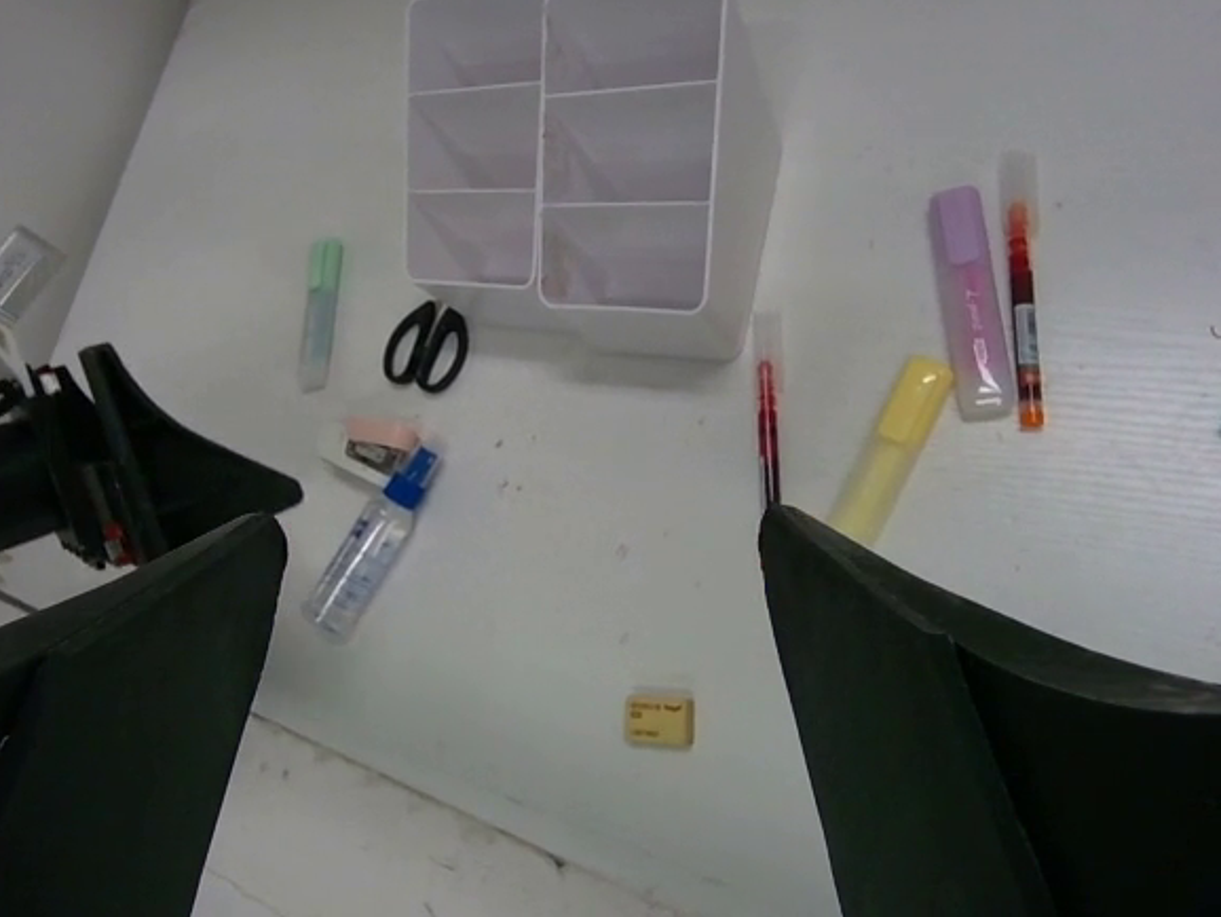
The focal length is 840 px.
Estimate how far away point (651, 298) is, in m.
0.491
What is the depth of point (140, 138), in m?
0.828
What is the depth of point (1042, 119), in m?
0.418
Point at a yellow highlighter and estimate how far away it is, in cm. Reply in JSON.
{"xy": [922, 387], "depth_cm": 39.6}
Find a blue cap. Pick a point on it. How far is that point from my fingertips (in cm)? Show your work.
Where the fingertips would meet: pixel (519, 528), depth ≈ 14.9 cm
Blue cap: pixel (406, 487), depth ≈ 51.8 cm
Forward = object depth - fingertip depth = 51.8 - 14.9 = 36.9 cm
Right of the fingertips ≈ -8.3 cm
Down from the fingertips ≈ 2.2 cm
Distance = √(forward² + right² + down²) = √(36.9² + (-8.3)² + 2.2²) = 37.9 cm
